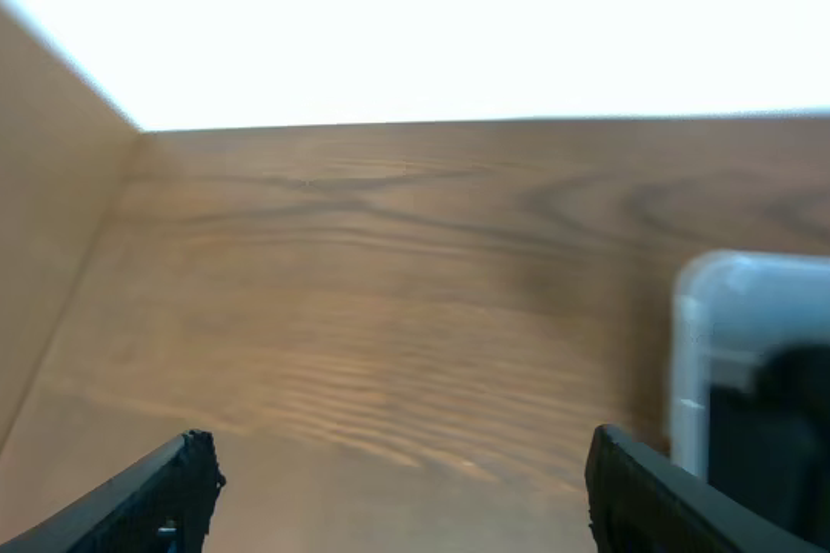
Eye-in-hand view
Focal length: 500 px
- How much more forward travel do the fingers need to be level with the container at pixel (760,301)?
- 7.6 in.
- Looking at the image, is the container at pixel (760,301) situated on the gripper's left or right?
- Right.
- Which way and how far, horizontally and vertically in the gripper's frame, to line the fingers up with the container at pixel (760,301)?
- 8.9 in right, 2.9 in down.
